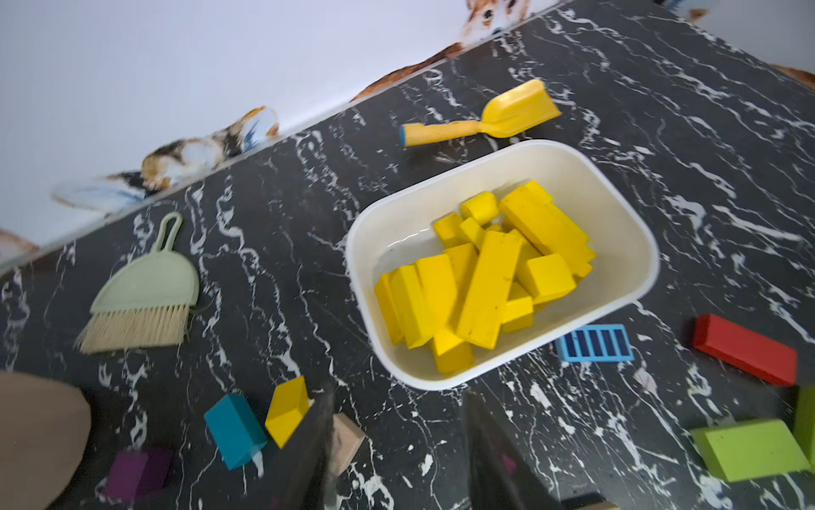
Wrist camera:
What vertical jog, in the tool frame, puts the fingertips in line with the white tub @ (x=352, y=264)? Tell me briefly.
It's 3.6 cm down.
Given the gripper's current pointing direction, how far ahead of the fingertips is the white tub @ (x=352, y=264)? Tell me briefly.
I'd say 15.3 cm.
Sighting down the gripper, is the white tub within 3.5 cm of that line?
Nope
